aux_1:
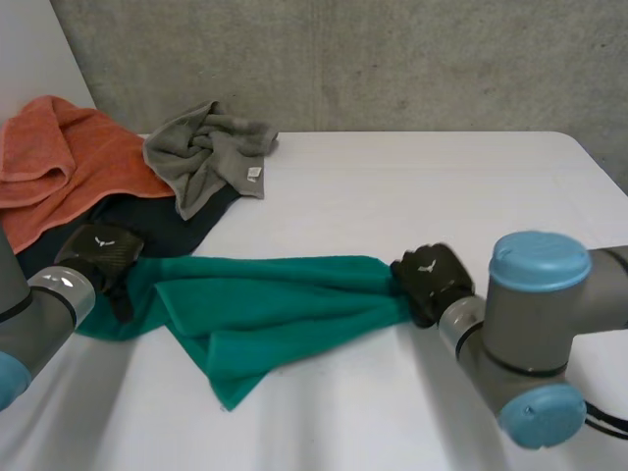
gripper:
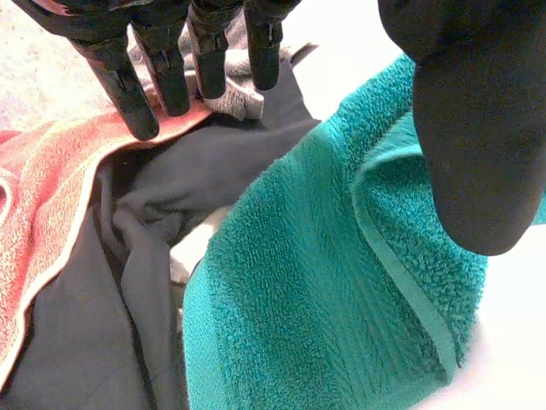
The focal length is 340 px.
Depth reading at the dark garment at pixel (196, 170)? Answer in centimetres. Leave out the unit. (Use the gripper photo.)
25.7
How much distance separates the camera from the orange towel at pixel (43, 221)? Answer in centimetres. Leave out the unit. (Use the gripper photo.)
26.0
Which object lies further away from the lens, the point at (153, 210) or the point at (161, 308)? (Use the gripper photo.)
point at (153, 210)
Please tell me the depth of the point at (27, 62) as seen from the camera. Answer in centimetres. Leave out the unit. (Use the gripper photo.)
53.2
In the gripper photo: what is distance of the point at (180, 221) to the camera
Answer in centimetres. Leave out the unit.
26.0
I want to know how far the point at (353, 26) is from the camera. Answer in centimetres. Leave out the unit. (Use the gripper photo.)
38.8
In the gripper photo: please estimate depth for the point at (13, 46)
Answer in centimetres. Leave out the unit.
51.7
